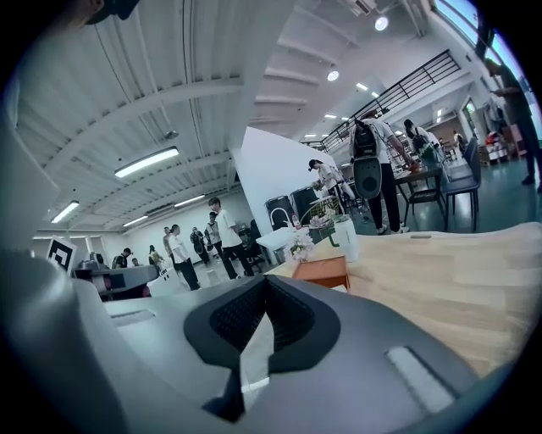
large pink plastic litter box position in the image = large pink plastic litter box not visible
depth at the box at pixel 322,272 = 0.49 m
